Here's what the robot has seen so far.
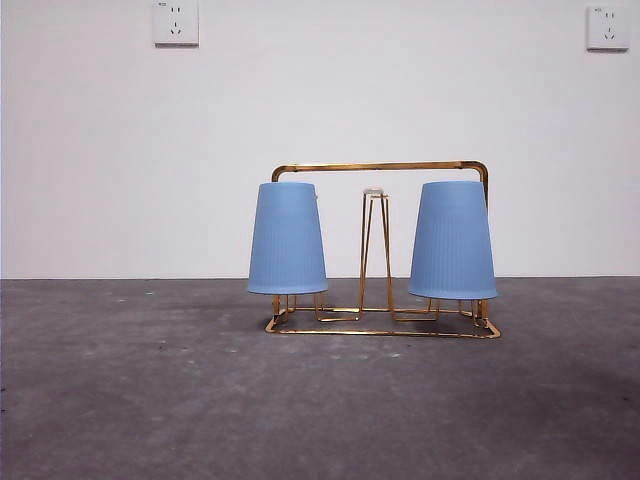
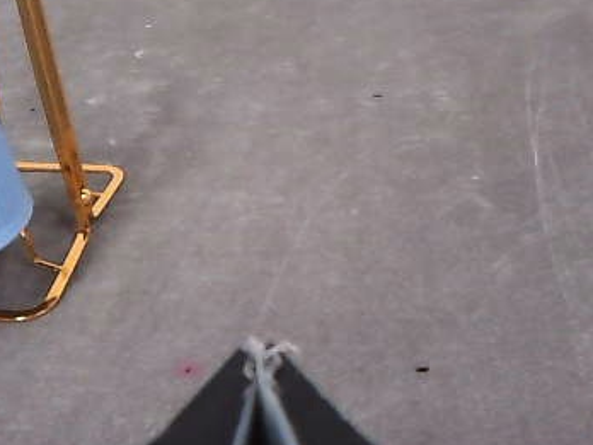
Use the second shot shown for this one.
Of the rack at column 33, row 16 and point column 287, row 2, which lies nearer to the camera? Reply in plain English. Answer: For the rack at column 33, row 16 versus point column 287, row 2, closer to the camera is the rack at column 33, row 16.
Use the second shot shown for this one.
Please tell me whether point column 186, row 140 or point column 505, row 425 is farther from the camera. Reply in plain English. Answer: Of the two, point column 186, row 140 and point column 505, row 425, the farther is point column 186, row 140.
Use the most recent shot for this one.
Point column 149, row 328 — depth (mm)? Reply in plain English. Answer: The distance between the lens and point column 149, row 328 is 315mm.
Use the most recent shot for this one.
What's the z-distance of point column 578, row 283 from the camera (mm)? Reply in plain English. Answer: Point column 578, row 283 appears at a camera distance of 329mm.
